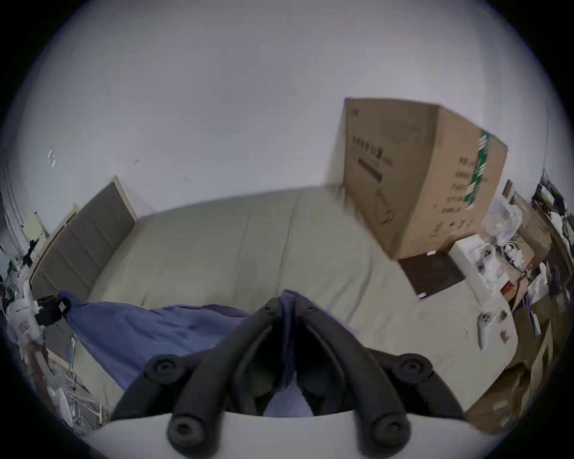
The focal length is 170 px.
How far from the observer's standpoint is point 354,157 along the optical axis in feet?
2.392

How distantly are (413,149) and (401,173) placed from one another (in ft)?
0.304

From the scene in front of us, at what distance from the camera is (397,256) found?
1.650 ft

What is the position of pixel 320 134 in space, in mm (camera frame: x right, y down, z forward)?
(176, -495, 781)

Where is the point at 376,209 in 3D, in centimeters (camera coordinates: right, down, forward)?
(34.9, -7.9, 60.4)

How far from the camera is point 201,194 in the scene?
946mm

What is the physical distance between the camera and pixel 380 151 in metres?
0.498

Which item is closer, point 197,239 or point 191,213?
point 197,239

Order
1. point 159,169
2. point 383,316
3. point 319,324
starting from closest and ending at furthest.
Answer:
point 319,324 < point 383,316 < point 159,169

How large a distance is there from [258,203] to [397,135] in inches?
27.33

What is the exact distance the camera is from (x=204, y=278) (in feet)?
1.740

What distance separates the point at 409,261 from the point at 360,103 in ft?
2.160

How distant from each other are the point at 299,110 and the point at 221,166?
1.655 ft

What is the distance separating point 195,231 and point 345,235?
26.35 inches

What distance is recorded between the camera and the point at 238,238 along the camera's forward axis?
26.41 inches

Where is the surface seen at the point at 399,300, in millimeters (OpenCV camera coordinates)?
(328, 206, 395)

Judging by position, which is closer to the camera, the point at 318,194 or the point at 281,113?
the point at 281,113

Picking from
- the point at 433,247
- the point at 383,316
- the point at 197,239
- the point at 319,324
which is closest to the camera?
the point at 319,324

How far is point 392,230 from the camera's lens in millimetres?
504

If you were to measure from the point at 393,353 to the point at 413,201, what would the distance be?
1.319 ft

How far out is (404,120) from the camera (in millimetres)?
332

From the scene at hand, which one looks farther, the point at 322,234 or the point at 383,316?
the point at 322,234

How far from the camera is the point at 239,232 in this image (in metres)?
0.701
